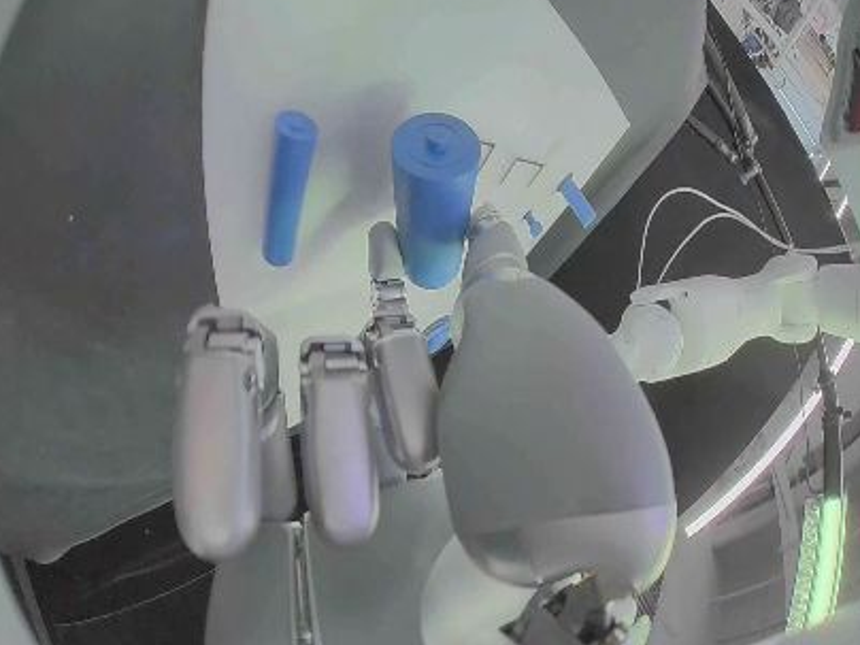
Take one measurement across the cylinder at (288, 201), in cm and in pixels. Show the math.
Actual size ≈ 4.8 cm
Edges: (282, 264), (297, 113)
Size in pixels = √((297 - 282)² + (264 - 113)²) = 152 px
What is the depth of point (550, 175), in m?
0.247
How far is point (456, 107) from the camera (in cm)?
12.6
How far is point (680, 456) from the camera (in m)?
0.761
